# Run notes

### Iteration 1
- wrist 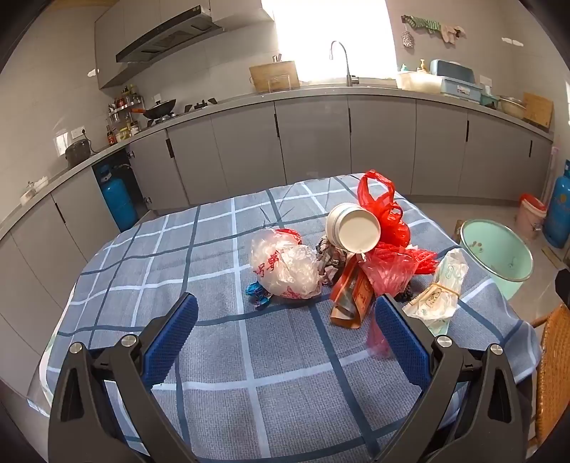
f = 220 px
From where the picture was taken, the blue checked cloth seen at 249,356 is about 24.8 centimeters away.
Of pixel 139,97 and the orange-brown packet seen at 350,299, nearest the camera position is the orange-brown packet seen at 350,299.
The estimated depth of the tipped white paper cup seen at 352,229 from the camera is 24.8 centimeters.

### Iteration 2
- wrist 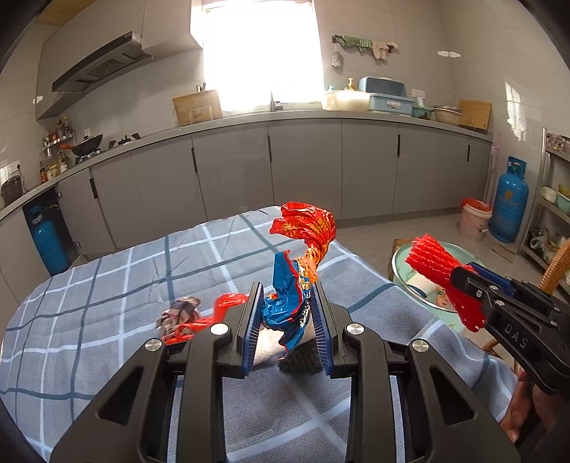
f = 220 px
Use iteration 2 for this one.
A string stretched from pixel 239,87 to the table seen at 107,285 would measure 162.8 centimeters.
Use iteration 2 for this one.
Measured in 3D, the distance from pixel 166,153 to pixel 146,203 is 35.7 centimeters.

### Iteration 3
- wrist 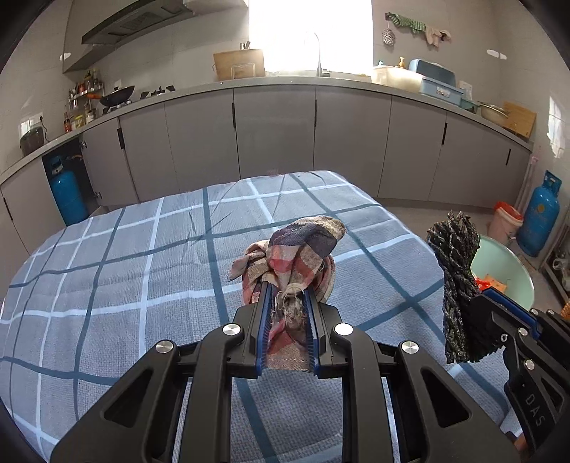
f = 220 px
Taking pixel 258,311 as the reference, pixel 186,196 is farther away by 34.8 centimeters.

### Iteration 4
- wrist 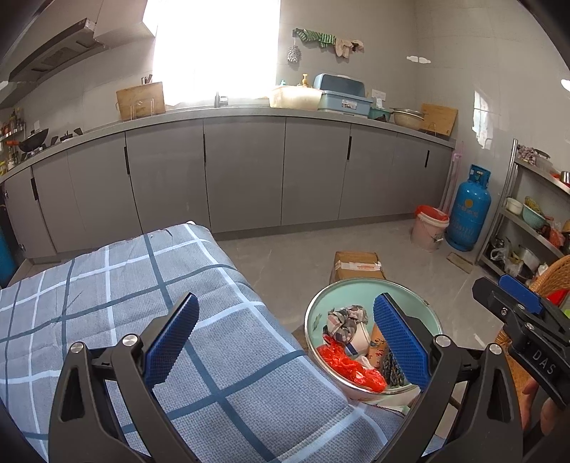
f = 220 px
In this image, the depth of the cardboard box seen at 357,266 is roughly 91.7 centimeters.
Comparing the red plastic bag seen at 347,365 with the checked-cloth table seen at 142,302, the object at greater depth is the checked-cloth table.
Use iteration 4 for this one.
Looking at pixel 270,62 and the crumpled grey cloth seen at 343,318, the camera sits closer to the crumpled grey cloth seen at 343,318.
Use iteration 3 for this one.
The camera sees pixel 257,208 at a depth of 39.7 centimeters.
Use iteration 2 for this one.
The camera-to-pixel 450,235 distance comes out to 126.7 centimeters.
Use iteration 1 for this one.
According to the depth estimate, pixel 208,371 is 23.0 centimeters from the camera.
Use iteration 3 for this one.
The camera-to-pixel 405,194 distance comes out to 128.3 centimeters.
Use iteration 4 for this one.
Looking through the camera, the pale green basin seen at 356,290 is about 37.1 centimeters away.
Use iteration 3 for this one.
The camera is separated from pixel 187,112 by 100.2 centimeters.
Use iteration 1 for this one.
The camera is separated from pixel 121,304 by 32.9 centimeters.
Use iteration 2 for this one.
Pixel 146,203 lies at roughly 118.9 centimeters from the camera.
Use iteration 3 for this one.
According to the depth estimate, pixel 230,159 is 118.4 centimeters from the camera.
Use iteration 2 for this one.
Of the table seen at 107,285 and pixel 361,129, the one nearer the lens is the table seen at 107,285.
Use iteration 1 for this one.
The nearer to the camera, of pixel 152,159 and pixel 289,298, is pixel 289,298.
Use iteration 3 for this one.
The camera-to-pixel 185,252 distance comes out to 30.0 centimeters.
